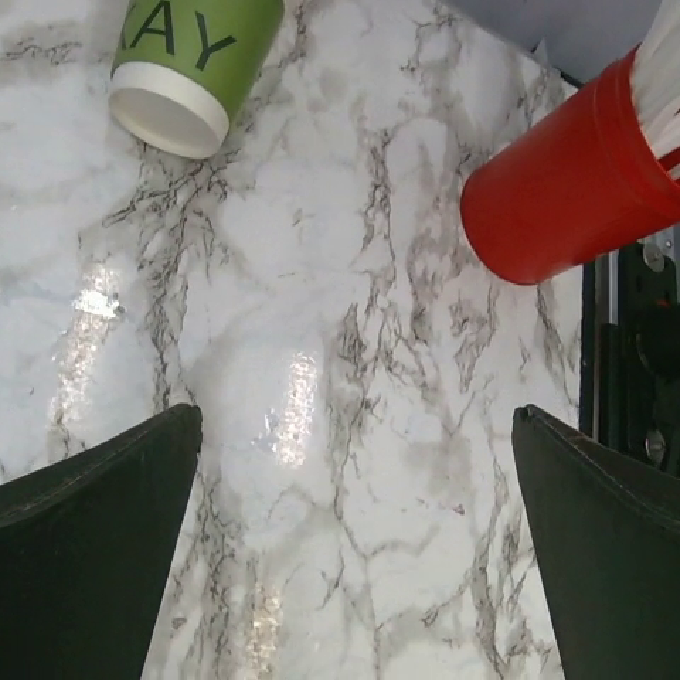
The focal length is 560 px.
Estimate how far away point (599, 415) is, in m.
0.459
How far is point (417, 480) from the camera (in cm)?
36.2
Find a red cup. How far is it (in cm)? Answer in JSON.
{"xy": [577, 190], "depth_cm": 34.2}
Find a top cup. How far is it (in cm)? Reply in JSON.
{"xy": [190, 55], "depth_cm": 27.8}
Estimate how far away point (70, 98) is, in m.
0.310
